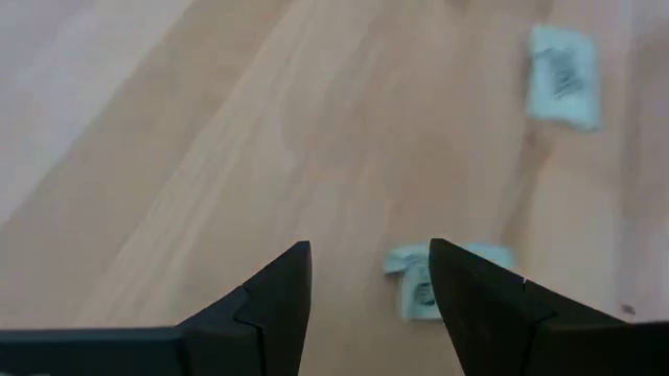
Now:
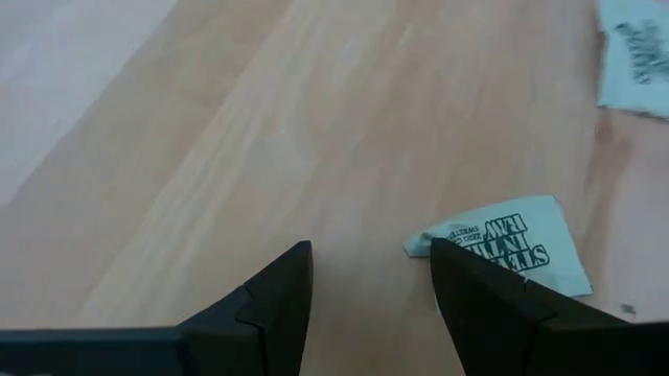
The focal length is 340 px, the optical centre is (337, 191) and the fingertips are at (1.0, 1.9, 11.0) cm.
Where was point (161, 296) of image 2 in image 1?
[157, 294]
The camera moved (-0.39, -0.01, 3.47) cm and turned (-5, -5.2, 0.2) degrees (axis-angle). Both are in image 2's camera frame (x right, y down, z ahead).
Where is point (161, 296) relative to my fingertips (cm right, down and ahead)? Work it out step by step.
In image 1: (157, 294)
Lens distortion: small
Corrected for the turn = (157, 294) rotated by (5, 5.2, -0.2) degrees = (198, 259)
Disparity in x = 198 - 161 = 37 px
Pixels from centre = 198 - 337 = -139 px
Depth = (focal length * move right - pixels from centre * move ahead) / disparity = (340 * (-0.39) - (-139) * 3.47) / 37 = (-132.6 - (-482.33)) / 37 = 349.73 / 37 = 9.5 cm
Right of the camera = (x - centre x) * depth / focal length = (161 - 337) * 9.5 / 340 = -4.9 cm
Down from the camera = (y - centre y) * depth / focal length = (296 - 191) * 9.5 / 340 = 2.9 cm
Offset = (right, down, depth) - fingertips = (-4.9, 2.9, 9.5) - (1.0, 1.9, 11.0) = (-5.9, 1.0, -1.5) cm
Between the fingers? no
